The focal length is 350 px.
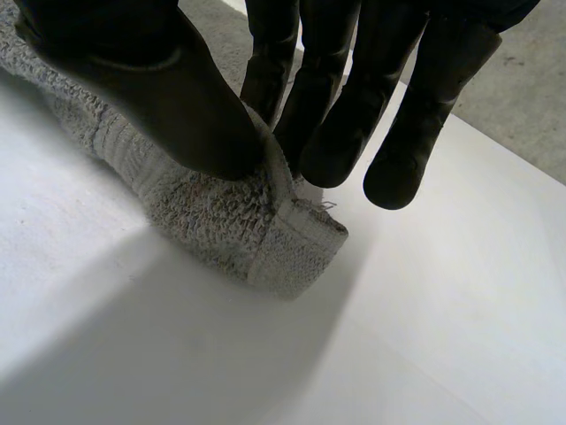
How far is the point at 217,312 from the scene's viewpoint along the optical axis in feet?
0.44

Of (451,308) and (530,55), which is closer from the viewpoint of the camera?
(451,308)

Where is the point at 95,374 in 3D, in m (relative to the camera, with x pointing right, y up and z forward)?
(-0.057, -0.051, 0.107)

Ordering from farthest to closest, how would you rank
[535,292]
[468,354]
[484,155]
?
1. [484,155]
2. [535,292]
3. [468,354]

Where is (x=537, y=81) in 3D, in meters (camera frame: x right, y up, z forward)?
(0.389, 0.194, 0.521)

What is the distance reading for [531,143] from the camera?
55.8 cm

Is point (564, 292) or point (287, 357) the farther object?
point (564, 292)

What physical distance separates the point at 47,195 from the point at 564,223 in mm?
490

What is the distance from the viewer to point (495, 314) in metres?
0.20

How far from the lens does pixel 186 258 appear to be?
0.459 ft

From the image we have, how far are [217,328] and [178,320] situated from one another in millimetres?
15

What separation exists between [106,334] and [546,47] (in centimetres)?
65.0

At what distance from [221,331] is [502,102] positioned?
1.992 ft

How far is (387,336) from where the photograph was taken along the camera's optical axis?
159mm

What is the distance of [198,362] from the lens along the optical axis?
0.12 metres

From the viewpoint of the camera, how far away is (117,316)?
0.12m

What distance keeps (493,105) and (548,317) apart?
44.4 centimetres

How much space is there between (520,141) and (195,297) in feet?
2.04

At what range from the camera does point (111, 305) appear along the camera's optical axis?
0.12 meters

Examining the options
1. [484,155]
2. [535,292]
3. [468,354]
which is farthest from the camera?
[484,155]

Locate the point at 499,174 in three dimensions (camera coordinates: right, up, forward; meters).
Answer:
(0.268, 0.042, 0.423)

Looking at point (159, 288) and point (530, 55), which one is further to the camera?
point (530, 55)

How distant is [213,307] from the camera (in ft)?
0.44
